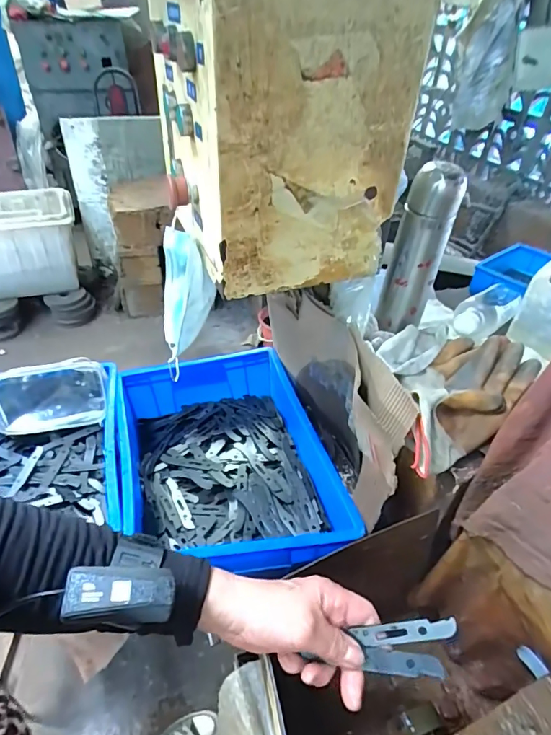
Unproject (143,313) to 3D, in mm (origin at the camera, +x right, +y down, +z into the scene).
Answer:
(-638, -259, 2162)

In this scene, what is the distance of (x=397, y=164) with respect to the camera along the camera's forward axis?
0.478 meters

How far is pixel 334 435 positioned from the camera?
0.774 meters

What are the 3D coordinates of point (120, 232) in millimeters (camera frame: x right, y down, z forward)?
(-695, -600, 2006)

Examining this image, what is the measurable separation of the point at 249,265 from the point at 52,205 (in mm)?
1831

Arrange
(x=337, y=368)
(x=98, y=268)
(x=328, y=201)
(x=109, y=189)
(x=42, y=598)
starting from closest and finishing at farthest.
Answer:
(x=42, y=598), (x=328, y=201), (x=337, y=368), (x=109, y=189), (x=98, y=268)

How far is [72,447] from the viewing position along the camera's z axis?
767 millimetres

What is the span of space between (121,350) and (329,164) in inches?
72.12

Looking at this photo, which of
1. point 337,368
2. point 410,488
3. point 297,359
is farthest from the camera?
point 297,359

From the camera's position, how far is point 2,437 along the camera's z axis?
0.764 meters

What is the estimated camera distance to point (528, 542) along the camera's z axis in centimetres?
38.2

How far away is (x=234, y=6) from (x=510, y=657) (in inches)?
25.58

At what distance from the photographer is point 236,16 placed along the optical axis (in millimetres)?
350

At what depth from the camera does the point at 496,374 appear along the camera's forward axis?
538 mm

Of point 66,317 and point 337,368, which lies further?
point 66,317

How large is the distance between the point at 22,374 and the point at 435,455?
2.161 ft

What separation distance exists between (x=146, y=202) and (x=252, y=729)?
6.060ft

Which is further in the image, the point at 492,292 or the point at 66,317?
the point at 66,317

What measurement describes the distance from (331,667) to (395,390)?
0.279 metres

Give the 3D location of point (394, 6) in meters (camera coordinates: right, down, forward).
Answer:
(0.098, -0.297, 0.379)

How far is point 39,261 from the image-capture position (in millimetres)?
1956

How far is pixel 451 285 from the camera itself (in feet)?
2.903

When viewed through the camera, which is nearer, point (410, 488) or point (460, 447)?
point (460, 447)
